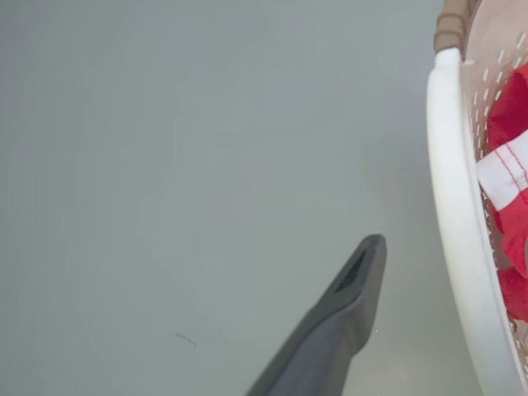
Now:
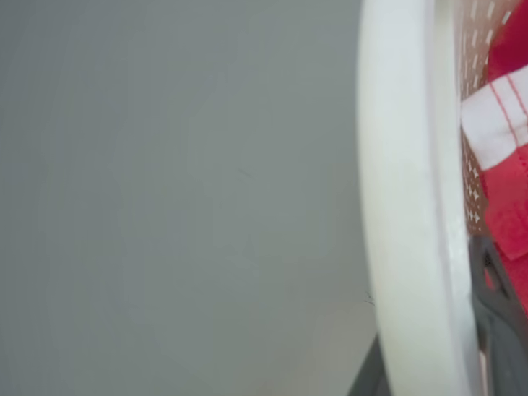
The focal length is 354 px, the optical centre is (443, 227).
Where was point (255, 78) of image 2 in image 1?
[295, 154]
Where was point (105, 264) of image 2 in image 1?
[173, 324]
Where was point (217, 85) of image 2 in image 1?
[263, 163]
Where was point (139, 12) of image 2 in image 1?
[194, 110]
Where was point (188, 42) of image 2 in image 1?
[237, 131]
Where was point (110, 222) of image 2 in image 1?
[177, 286]
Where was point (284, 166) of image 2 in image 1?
[324, 224]
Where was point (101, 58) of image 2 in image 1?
[164, 150]
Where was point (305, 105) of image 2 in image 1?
[338, 172]
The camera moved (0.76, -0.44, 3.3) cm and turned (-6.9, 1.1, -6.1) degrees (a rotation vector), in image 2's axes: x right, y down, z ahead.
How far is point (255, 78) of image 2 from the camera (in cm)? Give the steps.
Same point in image 1: (295, 154)
Lens distortion: small
Without the rotation = (295, 154) rotated by (6.9, -1.1, 6.1) degrees = (293, 91)
Parallax in x = 293 − 255 = 38 px
Pixels from centre = 293 − 443 = -150 px
Depth = (focal length × move right − pixels from centre × move ahead) / parallax = (354 × 0.76 − (-150) × 3.3) / 38 = (269.04 − (-495)) / 38 = 764.04 / 38 = 20.1 cm
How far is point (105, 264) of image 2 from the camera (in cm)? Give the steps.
Same point in image 1: (173, 324)
Lens distortion: too large to triangulate
Estimated depth ≈ 19.1 cm
